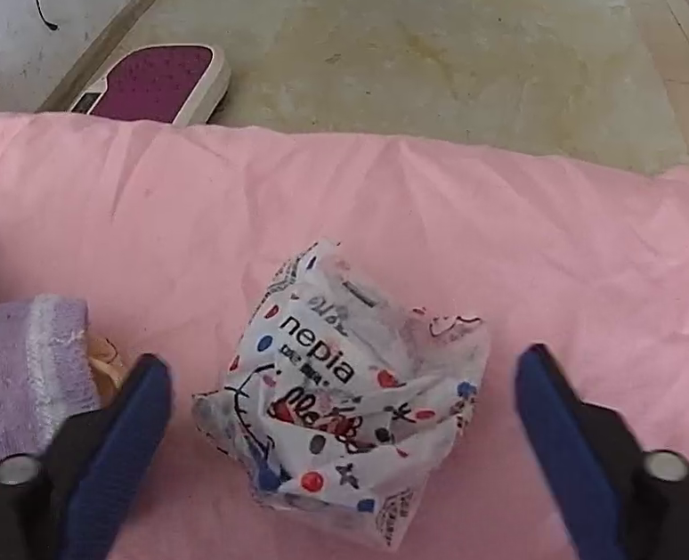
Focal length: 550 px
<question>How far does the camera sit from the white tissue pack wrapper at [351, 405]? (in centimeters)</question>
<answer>approximately 10.9 cm</answer>
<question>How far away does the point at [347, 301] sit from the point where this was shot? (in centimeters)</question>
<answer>approximately 12.5 cm</answer>
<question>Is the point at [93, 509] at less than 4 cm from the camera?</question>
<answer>no</answer>
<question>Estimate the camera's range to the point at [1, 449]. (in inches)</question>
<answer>approximately 4.0 in</answer>
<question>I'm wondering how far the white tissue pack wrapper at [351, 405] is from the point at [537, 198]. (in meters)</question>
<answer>approximately 0.092 m</answer>
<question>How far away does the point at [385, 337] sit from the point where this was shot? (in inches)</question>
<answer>approximately 4.7 in</answer>
